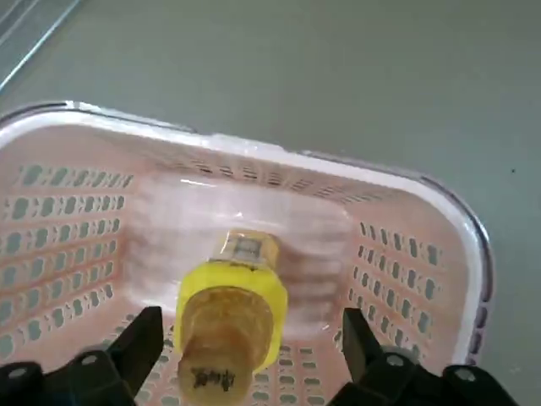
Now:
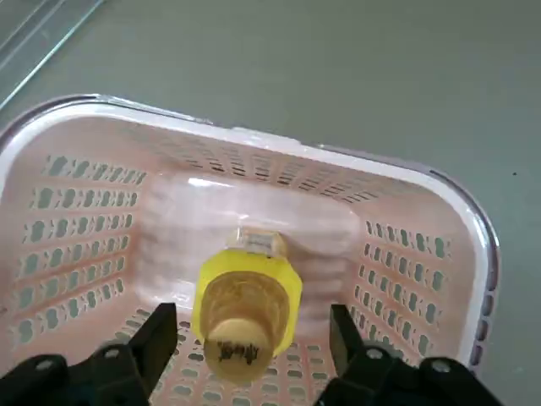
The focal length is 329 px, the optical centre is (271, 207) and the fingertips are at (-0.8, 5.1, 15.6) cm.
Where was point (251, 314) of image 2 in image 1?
[229, 337]
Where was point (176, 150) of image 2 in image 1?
[159, 154]
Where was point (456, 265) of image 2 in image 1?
[449, 274]
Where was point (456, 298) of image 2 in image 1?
[448, 309]
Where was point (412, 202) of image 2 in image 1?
[404, 207]
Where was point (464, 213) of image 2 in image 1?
[457, 223]
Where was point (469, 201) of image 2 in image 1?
[463, 210]
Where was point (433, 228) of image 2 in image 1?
[426, 235]
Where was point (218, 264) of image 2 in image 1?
[199, 278]
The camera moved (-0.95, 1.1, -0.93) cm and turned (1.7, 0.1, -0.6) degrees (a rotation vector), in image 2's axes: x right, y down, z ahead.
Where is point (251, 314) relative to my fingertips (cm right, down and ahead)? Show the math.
In image 1: (229, 337)
Lens distortion: small
With the camera's turn undone = (229, 337) rotated by (-1.7, -0.1, 0.6) degrees = (226, 348)
Parallax in y = 348 - 314 = 34 px
Pixels from centre = 348 - 207 = 141 px
Depth = (focal length · move down - pixels from centre · move ahead) / parallax = (329 · 1.1 - 141 · (-0.93)) / 34 = (361.9 - (-131.13)) / 34 = 493.03 / 34 = 14.5 cm
Right of the camera = (x - centre x) · depth / focal length = (251 - 271) · 14.5 / 329 = -0.9 cm
Down from the camera = (y - centre y) · depth / focal length = (314 - 207) · 14.5 / 329 = 4.7 cm
Offset = (right, down, depth) - fingertips = (-0.9, 4.7, 14.5) - (-0.8, 5.1, 15.6) = (-0.1, -0.4, -1.1) cm
Would the fingertips close on that exact spot? yes
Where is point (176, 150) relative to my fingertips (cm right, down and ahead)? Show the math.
In image 1: (159, 154)
Lens distortion: small
With the camera's turn undone = (159, 154) rotated by (-1.7, -0.1, 0.6) degrees = (159, 163)
Parallax in x = 159 - 176 = -17 px
Pixels from centre = 159 - 271 = -112 px
Depth = (focal length · move right - pixels from centre · move ahead) / parallax = (329 · (-0.95) - (-112) · (-0.93)) / (-17) = (-312.55 - 104.16) / (-17) = -416.71 / (-17) = 24.5 cm
Right of the camera = (x - centre x) · depth / focal length = (176 - 271) · 24.5 / 329 = -7.1 cm
Down from the camera = (y - centre y) · depth / focal length = (150 - 207) · 24.5 / 329 = -4.2 cm
Offset = (right, down, depth) - fingertips = (-7.1, -4.2, 24.5) - (-0.8, 5.1, 15.6) = (-6.3, -9.3, 8.9) cm
Would the fingertips close on that exact spot? no
